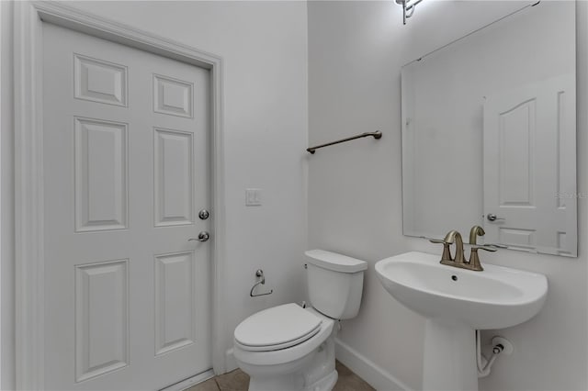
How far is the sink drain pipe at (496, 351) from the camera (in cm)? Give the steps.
Edge pixels: (479, 330), (479, 378)
Actual size ≈ 17.6 cm
Size in pixels = 378 - 330 = 48 px
Focal length ≈ 250 px
Depth = focal length * actual size / size in pixels = 250 * 17.6 / 48 = 91.7 cm
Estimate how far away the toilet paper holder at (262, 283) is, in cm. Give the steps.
Edge pixels: (260, 268), (260, 296)
Actual size ≈ 17.8 cm
Size in pixels = 296 - 268 = 28 px
Depth = focal length * actual size / size in pixels = 250 * 17.8 / 28 = 158.9 cm
